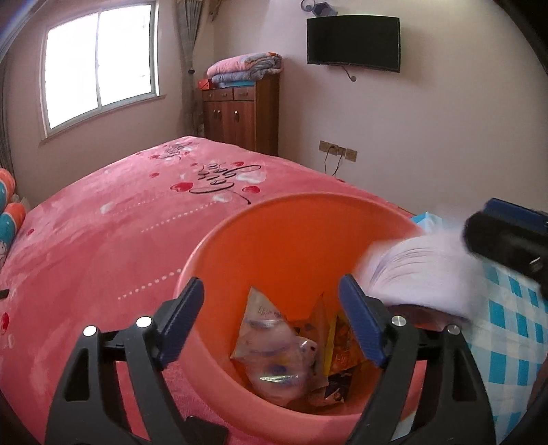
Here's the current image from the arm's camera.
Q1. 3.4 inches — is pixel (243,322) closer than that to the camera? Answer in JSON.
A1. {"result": false}

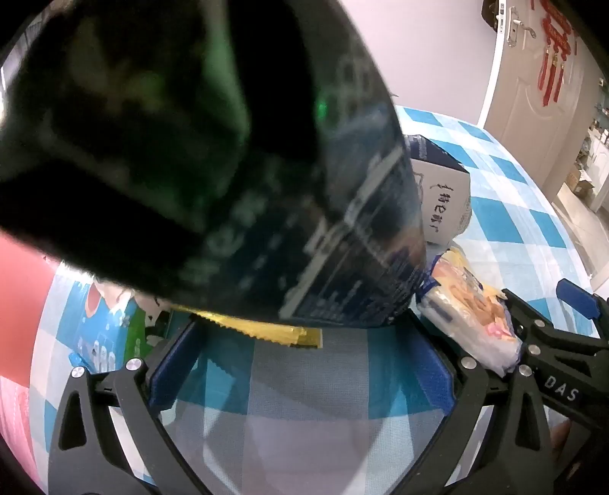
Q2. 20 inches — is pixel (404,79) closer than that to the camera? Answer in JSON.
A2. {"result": false}

